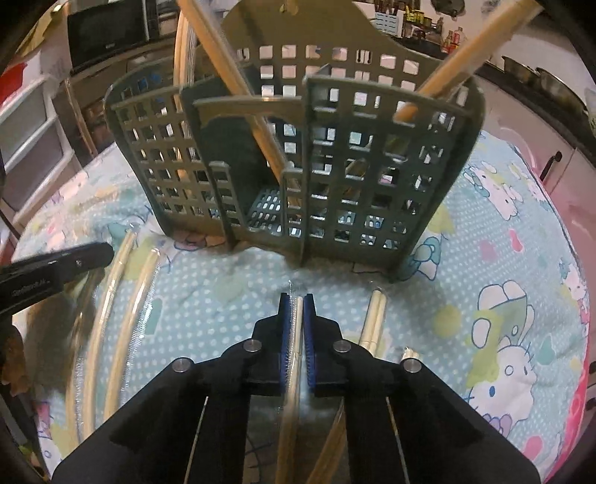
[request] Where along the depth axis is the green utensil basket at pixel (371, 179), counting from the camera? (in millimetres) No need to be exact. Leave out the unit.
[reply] 88
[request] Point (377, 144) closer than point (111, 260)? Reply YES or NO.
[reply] YES
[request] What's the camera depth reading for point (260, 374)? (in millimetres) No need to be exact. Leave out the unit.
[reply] 65
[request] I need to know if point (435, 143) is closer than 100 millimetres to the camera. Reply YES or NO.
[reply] YES
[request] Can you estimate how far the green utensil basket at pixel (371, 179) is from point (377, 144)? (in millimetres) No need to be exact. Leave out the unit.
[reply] 17
